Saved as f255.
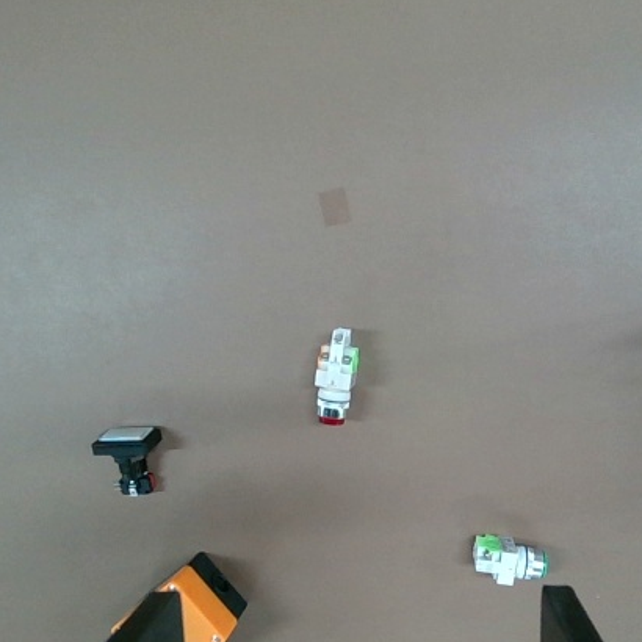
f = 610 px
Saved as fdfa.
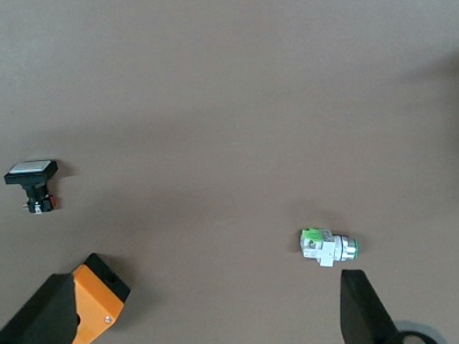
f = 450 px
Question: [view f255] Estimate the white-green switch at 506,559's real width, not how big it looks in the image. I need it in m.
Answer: Close to 0.037 m.

